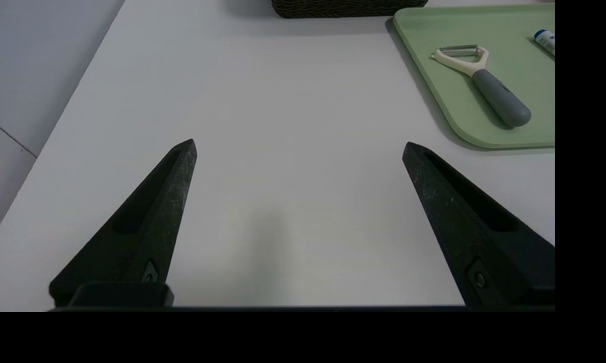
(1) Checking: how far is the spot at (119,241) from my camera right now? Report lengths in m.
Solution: 0.071 m
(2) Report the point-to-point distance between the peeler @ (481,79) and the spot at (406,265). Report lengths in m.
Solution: 0.245 m
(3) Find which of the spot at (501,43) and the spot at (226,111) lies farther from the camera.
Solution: the spot at (501,43)
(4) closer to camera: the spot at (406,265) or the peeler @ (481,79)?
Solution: the spot at (406,265)
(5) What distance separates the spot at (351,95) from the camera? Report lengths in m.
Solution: 0.328 m
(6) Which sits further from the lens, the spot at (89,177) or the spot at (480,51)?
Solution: the spot at (480,51)
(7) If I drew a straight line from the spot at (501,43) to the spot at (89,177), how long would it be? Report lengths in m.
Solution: 0.533 m
